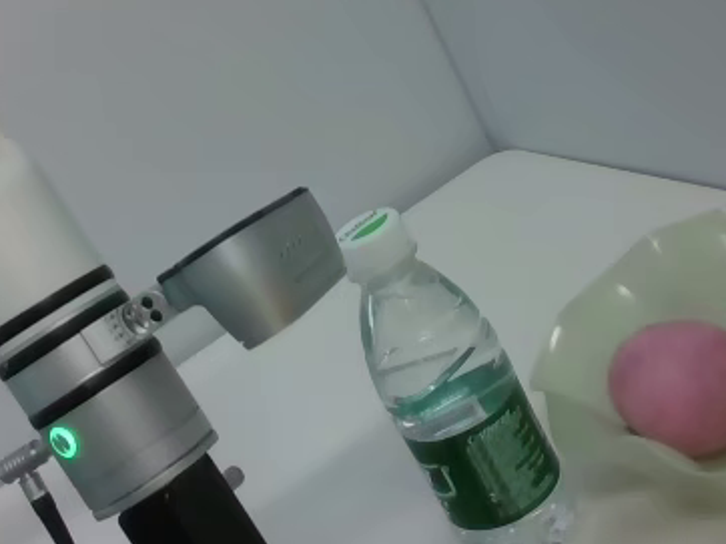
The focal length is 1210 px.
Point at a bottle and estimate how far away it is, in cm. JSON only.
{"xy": [448, 384], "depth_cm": 52.8}
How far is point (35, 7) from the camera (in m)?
0.871
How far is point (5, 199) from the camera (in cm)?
45.1
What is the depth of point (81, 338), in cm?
44.6
